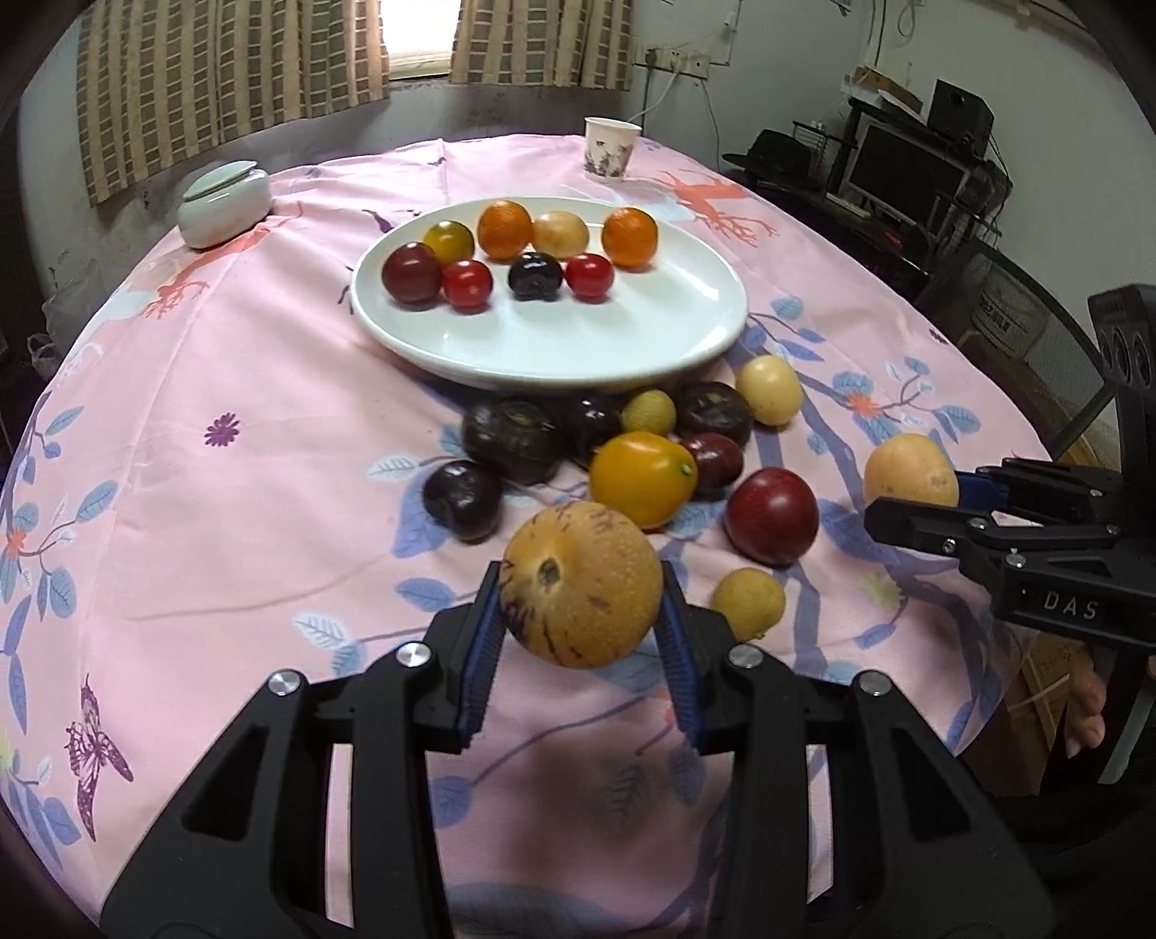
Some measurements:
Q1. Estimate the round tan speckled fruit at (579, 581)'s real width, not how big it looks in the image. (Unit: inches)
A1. About 1.5 inches

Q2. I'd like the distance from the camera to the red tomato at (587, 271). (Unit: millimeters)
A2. About 261 millimeters

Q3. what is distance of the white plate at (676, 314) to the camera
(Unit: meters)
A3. About 0.280 meters

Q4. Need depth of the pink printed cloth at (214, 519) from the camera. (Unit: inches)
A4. About 6.1 inches

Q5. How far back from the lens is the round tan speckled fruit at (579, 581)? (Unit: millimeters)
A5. About 94 millimeters

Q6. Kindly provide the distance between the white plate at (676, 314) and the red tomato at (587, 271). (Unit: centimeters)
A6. About 6.6 centimeters

